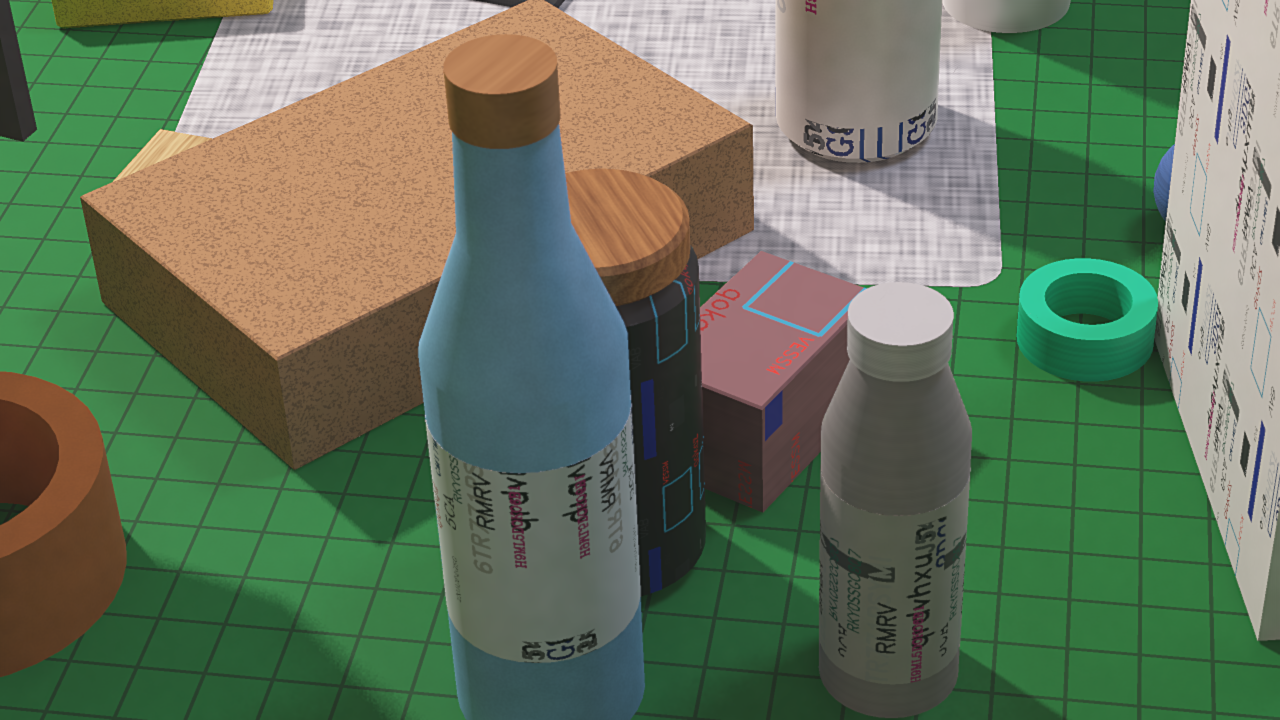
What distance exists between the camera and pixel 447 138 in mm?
966

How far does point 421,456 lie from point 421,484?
1.5 cm

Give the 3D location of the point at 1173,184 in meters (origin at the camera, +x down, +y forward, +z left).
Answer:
(-0.062, 0.888, -0.188)

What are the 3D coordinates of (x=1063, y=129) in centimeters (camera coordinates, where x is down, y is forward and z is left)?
(-9.6, 104.8, -17.6)

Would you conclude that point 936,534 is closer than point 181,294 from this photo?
Yes

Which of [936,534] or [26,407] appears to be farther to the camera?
[26,407]

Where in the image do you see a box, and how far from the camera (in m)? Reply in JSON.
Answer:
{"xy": [769, 374], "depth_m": 0.850}

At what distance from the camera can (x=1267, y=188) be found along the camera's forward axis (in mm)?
765

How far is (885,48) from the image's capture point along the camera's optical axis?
994 mm

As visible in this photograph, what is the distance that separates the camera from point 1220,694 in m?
0.79

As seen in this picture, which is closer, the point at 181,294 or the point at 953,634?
the point at 953,634

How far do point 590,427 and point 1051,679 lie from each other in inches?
7.44

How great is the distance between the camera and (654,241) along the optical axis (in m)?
0.76

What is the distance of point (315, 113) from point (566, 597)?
312 millimetres

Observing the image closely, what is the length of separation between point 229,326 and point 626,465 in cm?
20.8

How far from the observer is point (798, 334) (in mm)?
867

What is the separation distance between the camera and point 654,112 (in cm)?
97.5

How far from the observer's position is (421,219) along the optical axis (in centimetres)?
92.3
